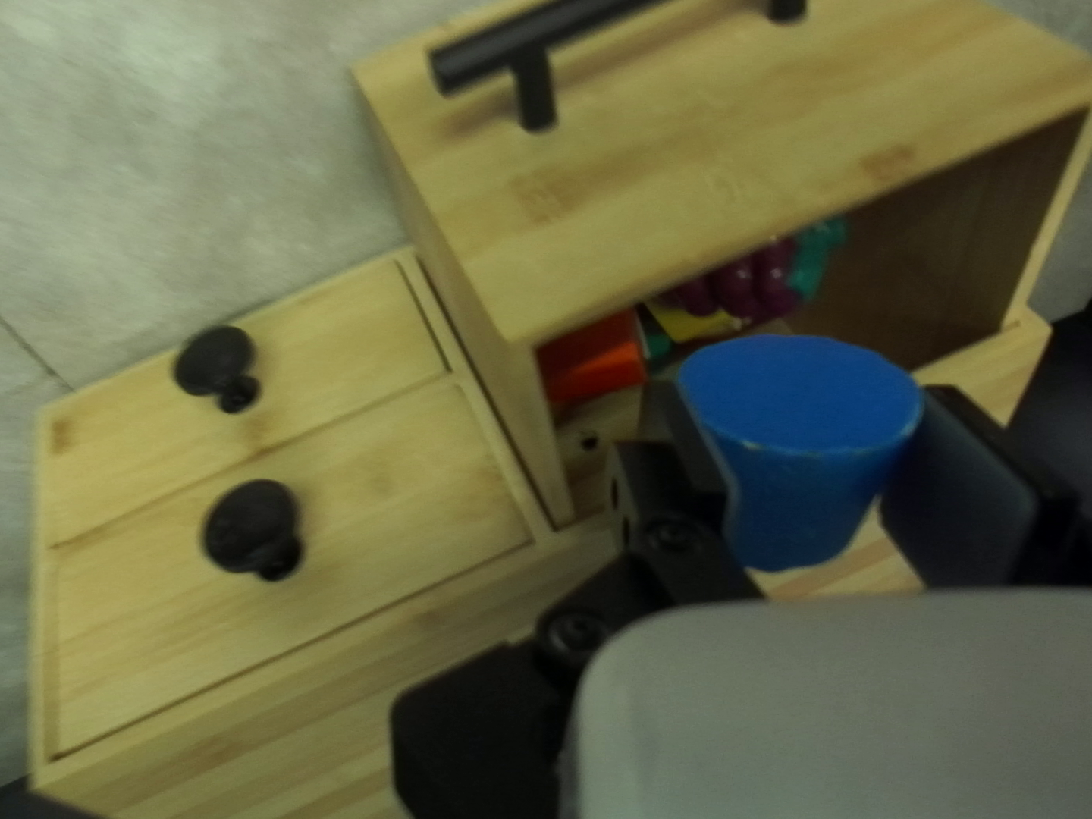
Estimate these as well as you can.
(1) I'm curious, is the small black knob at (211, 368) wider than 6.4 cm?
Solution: no
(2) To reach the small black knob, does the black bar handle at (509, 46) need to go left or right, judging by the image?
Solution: left
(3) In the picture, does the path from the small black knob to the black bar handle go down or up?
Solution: up
